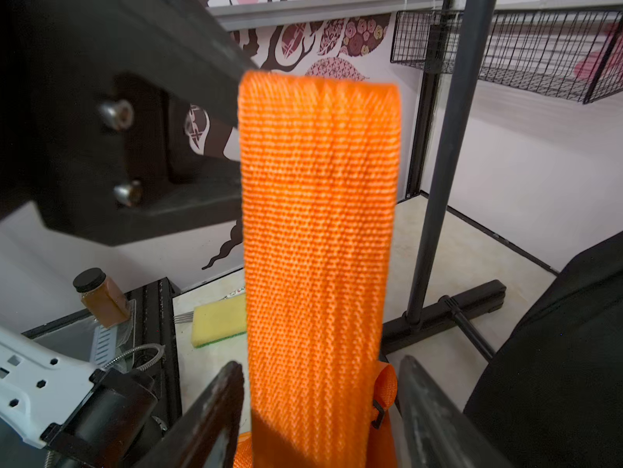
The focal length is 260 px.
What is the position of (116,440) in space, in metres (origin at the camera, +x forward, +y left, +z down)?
(0.271, 0.191, 0.189)

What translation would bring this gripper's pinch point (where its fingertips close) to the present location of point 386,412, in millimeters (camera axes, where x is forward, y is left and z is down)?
(181, -75, 126)

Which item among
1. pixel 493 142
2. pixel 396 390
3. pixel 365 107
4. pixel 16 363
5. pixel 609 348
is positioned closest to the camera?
pixel 365 107

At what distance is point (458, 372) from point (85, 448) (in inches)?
18.27

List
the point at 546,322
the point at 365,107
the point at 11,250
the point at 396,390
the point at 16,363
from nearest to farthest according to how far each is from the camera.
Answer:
the point at 365,107, the point at 396,390, the point at 546,322, the point at 16,363, the point at 11,250

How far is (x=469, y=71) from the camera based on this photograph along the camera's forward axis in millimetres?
225

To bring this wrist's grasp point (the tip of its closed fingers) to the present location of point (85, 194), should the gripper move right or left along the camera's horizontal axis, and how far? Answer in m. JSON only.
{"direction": "left", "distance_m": 0.067}

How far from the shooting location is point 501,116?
1.815ft

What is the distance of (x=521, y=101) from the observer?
1.680 ft

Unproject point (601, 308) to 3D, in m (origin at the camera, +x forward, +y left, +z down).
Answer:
(0.173, -0.198, 0.047)

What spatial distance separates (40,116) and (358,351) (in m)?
0.094

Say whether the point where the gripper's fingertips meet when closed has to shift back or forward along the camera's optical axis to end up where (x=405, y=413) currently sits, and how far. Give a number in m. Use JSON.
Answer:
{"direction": "back", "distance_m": 0.023}

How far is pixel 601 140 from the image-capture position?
43.3 cm

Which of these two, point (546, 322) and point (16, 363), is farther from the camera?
point (16, 363)

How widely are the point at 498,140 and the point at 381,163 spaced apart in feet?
2.239

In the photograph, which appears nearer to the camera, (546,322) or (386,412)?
(546,322)

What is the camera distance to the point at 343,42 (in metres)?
0.515

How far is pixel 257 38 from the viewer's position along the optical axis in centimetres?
45.4

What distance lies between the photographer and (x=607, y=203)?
45.3 centimetres

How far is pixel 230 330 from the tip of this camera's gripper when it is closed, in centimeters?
42.6

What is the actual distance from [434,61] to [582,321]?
60.7cm

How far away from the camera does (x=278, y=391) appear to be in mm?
76

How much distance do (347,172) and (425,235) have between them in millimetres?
314

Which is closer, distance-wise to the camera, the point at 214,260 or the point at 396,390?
the point at 396,390

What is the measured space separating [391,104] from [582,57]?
0.612 meters

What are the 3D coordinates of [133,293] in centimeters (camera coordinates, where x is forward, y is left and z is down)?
(58.3, 38.3, 11.8)

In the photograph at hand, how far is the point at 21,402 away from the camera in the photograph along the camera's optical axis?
249 mm
